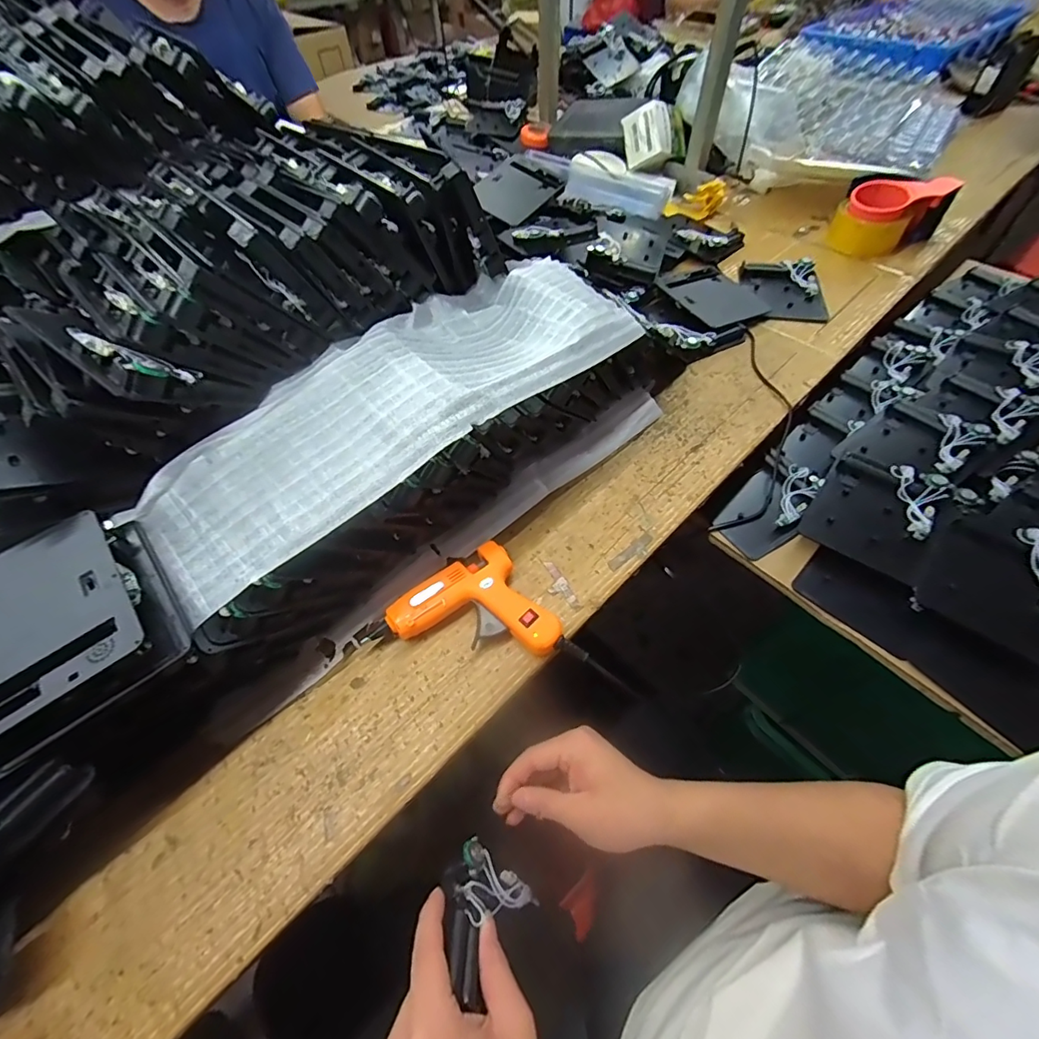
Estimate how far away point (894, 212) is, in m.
0.671
